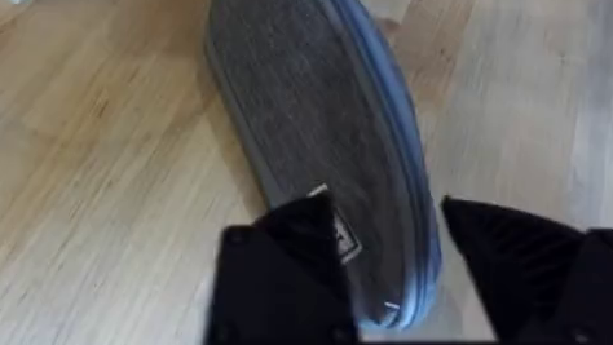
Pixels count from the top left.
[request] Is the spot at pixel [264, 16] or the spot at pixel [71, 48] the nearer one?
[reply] spot at pixel [264, 16]
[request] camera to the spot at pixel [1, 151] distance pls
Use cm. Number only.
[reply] 25.8
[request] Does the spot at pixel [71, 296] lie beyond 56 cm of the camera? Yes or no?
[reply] No
